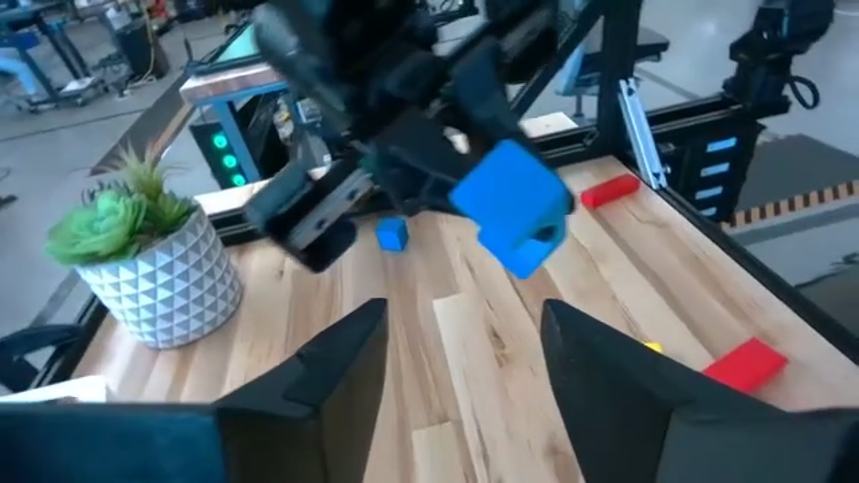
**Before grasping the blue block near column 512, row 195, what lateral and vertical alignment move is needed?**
1.7 centimetres to the right, 2.1 centimetres up.

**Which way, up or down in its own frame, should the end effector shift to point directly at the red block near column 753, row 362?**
Down.

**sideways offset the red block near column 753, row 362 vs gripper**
24.7 centimetres to the right.

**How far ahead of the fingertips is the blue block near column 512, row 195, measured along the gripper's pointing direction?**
Approximately 5.0 centimetres.

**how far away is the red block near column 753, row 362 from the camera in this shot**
Approximately 34.5 centimetres.

